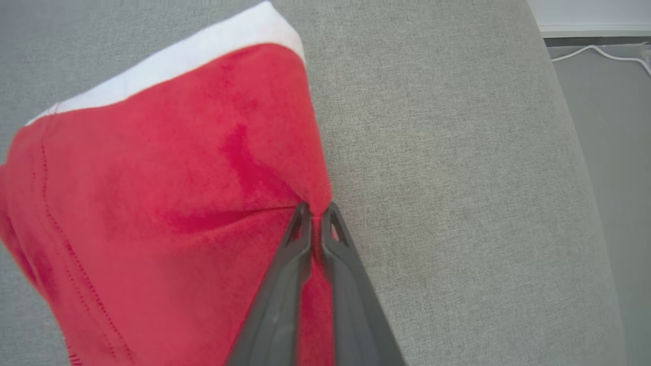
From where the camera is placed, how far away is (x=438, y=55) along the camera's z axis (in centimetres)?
20.7

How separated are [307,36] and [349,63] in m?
0.041

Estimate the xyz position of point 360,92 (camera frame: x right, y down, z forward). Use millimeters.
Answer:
(28, -68, 191)

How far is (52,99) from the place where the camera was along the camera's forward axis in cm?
17.9

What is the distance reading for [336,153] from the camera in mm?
179

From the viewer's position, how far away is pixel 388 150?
0.183 m

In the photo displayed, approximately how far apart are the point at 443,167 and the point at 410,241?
0.061 metres

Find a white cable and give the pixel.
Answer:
(600, 50)

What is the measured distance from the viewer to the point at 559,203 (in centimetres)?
19.4

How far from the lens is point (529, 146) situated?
20.0 cm

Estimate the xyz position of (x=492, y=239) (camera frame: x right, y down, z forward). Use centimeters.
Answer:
(12.4, 4.3, 18.1)

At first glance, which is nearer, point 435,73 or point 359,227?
point 359,227

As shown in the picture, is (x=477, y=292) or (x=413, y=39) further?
(x=413, y=39)

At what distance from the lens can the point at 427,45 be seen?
20.8 centimetres

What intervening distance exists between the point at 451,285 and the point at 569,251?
0.107 meters

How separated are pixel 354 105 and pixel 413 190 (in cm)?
7.6

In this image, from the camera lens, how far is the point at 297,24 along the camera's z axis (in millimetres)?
203
